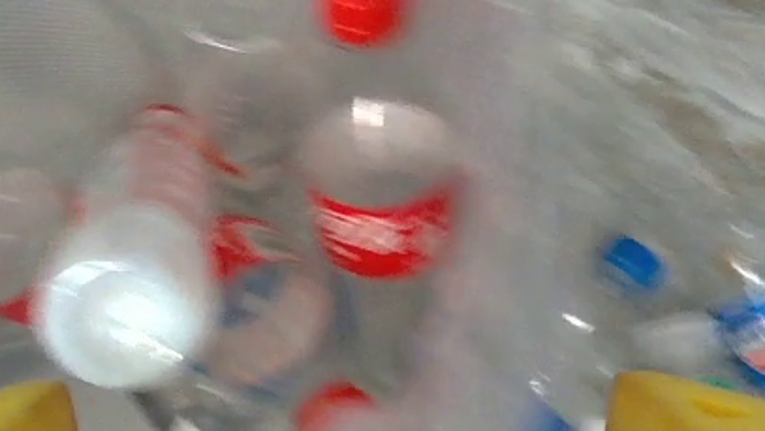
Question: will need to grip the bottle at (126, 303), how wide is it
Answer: 5.1 centimeters wide.

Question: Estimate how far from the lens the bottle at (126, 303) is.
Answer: Somewhere near 22.8 centimeters.

